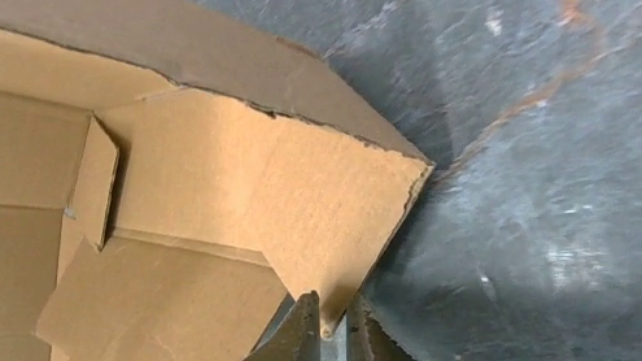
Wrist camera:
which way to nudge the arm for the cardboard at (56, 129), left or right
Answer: Left
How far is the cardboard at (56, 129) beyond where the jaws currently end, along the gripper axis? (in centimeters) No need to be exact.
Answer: Around 14 centimeters
